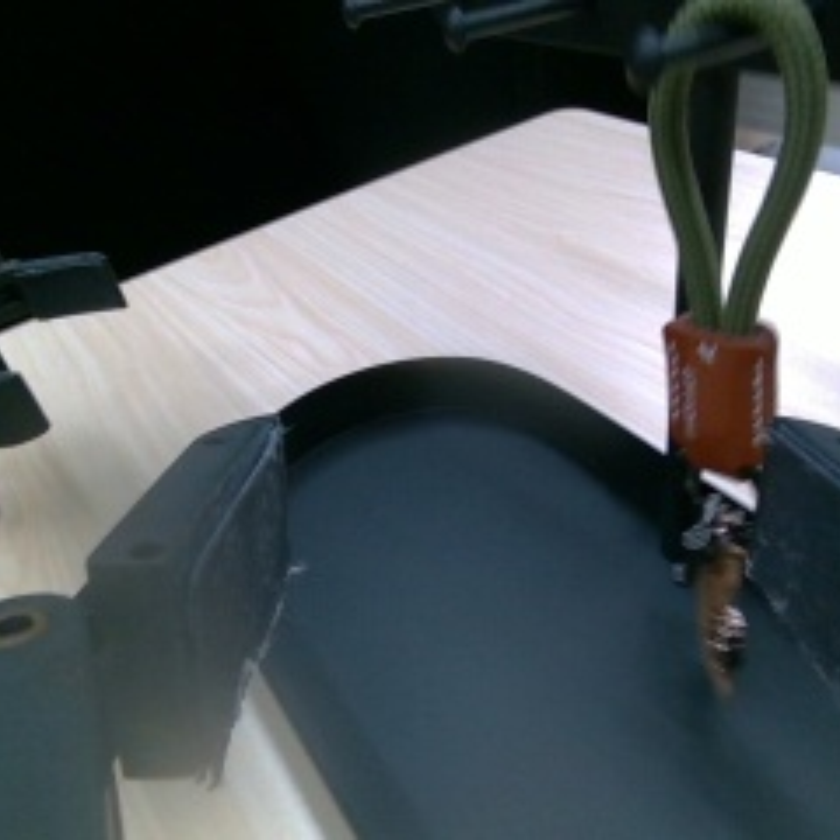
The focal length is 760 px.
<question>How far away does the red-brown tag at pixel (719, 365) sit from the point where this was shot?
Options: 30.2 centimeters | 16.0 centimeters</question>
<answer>16.0 centimeters</answer>
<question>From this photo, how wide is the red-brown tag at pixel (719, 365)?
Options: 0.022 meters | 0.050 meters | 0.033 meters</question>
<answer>0.022 meters</answer>
